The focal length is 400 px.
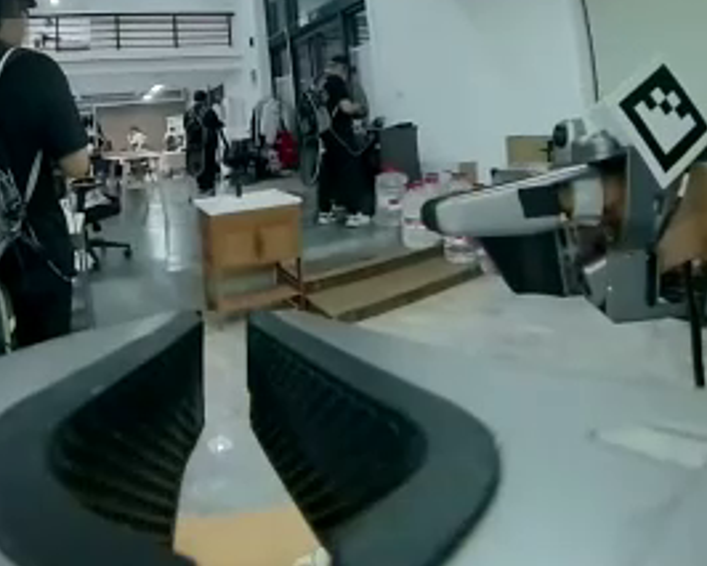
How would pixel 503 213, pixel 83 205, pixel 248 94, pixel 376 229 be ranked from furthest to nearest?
pixel 248 94
pixel 376 229
pixel 83 205
pixel 503 213

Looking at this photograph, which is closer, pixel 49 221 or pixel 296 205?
pixel 49 221

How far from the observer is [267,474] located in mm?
1560

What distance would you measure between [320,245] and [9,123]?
269.1cm

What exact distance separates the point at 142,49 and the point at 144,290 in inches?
120.99

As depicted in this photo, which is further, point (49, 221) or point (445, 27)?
point (445, 27)

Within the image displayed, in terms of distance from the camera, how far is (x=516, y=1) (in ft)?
9.18

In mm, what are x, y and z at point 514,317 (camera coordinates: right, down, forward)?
(999, 245, 2673)

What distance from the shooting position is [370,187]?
3.78m

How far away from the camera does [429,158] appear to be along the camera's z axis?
4201 mm

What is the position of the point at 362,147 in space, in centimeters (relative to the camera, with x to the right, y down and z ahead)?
(12.1, -121.5, 360.2)

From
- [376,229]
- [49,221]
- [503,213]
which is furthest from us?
[376,229]

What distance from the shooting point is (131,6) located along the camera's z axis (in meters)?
3.30

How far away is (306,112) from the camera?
345.6cm

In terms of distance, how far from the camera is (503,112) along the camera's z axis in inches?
132.43

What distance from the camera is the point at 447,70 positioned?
3.61 m

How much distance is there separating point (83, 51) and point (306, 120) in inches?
110.02

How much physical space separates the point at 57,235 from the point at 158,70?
3.87m

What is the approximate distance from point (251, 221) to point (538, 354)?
1.77 metres

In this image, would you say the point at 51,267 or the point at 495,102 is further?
the point at 495,102

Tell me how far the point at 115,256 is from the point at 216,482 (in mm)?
2110

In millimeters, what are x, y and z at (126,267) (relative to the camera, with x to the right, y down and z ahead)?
(-1608, -28, 2647)

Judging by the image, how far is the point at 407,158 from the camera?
373.1 centimetres
